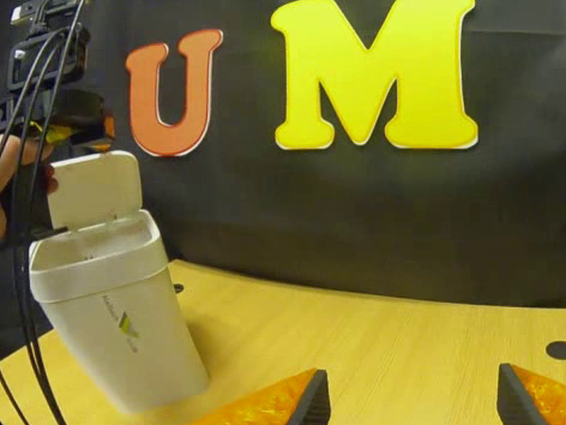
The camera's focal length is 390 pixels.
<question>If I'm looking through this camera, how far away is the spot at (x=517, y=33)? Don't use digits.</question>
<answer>Forty-four centimetres.</answer>
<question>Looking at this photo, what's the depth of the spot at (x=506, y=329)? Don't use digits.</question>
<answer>Fifty-seven centimetres.</answer>
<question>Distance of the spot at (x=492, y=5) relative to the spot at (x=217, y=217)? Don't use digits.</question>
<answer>Seventy-one centimetres.</answer>
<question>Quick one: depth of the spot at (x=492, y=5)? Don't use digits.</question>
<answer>Forty-four centimetres.</answer>
